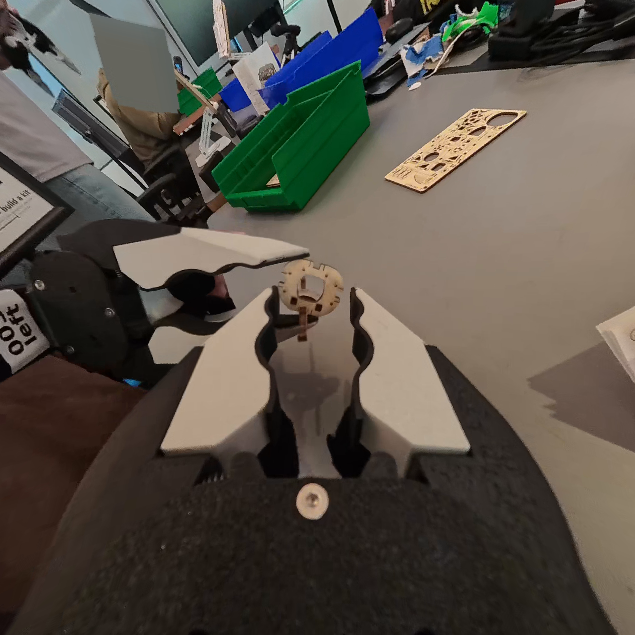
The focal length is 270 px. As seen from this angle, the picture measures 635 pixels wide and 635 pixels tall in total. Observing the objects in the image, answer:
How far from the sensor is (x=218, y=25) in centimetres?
171.5

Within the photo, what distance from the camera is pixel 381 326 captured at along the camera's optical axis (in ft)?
0.335

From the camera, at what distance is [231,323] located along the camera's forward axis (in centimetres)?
10.4

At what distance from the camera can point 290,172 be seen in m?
0.443

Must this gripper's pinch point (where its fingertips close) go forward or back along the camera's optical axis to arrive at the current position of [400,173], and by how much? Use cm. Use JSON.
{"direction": "forward", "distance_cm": 24.9}

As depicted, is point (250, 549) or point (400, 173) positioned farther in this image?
point (400, 173)

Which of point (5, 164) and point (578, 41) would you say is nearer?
point (578, 41)

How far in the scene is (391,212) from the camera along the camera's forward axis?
14.34 inches

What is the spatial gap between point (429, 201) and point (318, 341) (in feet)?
0.752

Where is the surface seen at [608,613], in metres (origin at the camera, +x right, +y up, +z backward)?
(0.135, -0.138, -0.124)

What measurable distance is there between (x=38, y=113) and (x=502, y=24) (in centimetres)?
92.8

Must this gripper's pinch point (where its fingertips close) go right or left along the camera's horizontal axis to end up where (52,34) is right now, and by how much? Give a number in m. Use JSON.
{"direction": "left", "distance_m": 3.131}

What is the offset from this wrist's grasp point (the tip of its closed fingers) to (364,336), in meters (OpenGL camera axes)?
(0.019, -0.022, 0.053)

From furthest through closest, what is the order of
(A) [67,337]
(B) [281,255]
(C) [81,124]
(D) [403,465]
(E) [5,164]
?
(C) [81,124] → (E) [5,164] → (A) [67,337] → (B) [281,255] → (D) [403,465]

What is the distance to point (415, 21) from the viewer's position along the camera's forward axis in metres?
0.948

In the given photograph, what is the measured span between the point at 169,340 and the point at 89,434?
0.496 ft

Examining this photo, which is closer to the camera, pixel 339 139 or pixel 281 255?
pixel 281 255

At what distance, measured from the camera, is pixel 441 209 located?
12.71 inches

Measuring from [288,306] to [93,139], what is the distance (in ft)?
6.714

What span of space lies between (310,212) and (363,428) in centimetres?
45.3

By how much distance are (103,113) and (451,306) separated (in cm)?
454.2

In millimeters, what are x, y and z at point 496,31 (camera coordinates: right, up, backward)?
(309, 491, -458)

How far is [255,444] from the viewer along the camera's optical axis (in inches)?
2.79

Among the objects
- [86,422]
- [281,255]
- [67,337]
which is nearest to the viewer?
[281,255]

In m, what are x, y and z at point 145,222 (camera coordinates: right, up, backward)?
(-0.087, 0.048, -0.135)

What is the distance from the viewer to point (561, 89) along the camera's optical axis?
1.116 feet

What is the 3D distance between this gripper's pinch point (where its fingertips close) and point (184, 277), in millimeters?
76
